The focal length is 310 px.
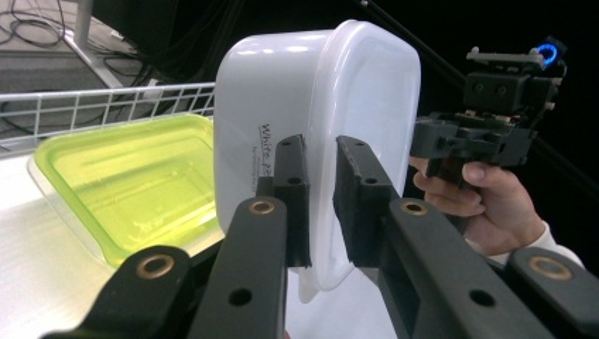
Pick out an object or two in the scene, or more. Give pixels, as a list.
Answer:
- green-lidded tub [133, 185]

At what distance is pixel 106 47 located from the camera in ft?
6.006

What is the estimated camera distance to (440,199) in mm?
281

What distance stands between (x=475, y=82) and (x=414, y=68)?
0.333 feet

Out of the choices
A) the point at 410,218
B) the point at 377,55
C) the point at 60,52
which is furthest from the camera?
the point at 60,52

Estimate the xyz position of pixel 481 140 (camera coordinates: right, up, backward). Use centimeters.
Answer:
(12.8, 2.1, -21.6)

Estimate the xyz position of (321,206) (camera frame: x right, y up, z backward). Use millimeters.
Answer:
(8, -14, -114)

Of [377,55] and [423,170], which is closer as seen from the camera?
[377,55]

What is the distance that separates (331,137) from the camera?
11.5 cm

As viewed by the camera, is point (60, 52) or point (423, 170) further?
point (60, 52)

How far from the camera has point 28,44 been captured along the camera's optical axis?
59.95 inches

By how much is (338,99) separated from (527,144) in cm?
20.5

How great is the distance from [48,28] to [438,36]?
199.5cm

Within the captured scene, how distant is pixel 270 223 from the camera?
2.72 inches

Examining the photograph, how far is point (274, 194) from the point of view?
82 millimetres

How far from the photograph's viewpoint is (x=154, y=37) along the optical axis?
63.80 inches

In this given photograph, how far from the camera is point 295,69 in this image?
122mm
